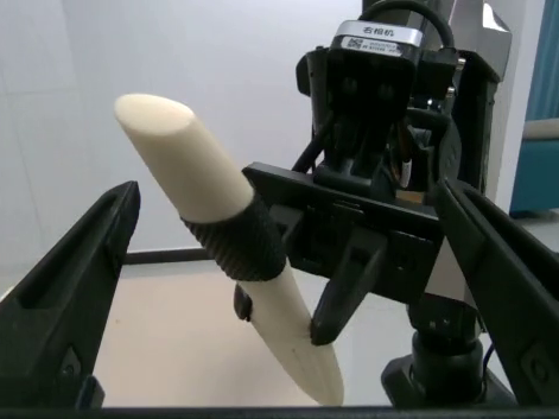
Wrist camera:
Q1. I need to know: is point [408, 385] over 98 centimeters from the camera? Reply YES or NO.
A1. NO.

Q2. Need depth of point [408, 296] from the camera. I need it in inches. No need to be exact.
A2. 8 inches.

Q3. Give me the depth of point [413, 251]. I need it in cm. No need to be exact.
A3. 21 centimeters.

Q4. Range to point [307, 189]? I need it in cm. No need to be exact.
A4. 22 centimeters.

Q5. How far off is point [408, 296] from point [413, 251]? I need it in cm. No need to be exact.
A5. 3 centimeters.

